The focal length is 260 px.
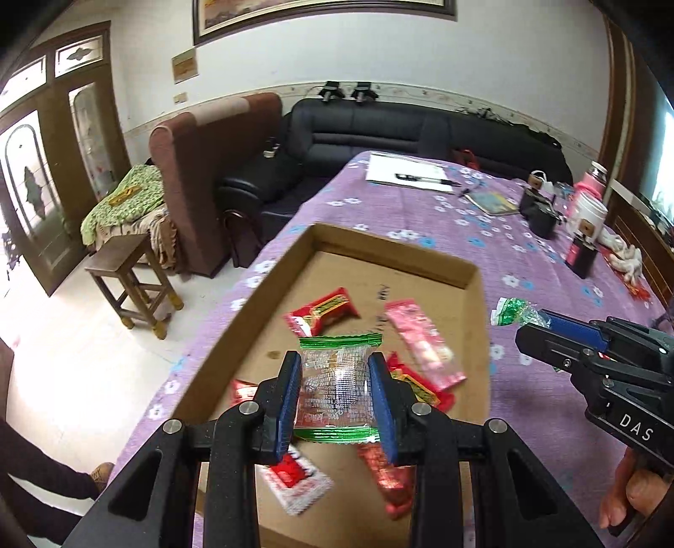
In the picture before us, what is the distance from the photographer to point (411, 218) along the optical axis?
0.386 meters

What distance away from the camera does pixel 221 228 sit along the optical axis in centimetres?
132.7

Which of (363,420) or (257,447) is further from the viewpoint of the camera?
(363,420)

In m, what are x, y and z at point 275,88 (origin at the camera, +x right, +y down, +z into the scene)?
(-0.403, -1.420, 1.374)

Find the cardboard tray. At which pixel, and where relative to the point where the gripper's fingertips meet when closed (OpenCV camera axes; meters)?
[391, 249], offset (0.066, -0.081, 0.153)

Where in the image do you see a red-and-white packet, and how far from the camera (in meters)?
(294,481), 0.135 meters

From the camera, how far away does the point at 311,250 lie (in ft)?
1.017

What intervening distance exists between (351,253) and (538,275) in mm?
284

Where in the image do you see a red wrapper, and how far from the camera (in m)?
(322, 312), 0.228 m

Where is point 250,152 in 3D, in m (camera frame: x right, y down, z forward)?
(-0.480, -0.802, 1.294)

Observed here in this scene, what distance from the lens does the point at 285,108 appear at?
1.471 m

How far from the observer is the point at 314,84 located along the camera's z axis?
131.3 centimetres

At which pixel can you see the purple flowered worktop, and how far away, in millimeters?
(442, 219), 392 millimeters

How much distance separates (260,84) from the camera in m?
1.366

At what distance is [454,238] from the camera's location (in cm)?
34.9

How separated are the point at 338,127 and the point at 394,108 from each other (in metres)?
0.354

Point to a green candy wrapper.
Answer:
(511, 312)

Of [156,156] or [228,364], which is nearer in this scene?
[228,364]

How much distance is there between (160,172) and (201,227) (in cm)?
37.3

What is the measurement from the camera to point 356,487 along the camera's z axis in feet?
0.457

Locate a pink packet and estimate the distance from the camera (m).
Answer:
(423, 344), 0.205 m

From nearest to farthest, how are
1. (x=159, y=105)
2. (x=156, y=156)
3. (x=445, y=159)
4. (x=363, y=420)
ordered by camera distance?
1. (x=363, y=420)
2. (x=156, y=156)
3. (x=445, y=159)
4. (x=159, y=105)

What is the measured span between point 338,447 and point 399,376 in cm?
7.1
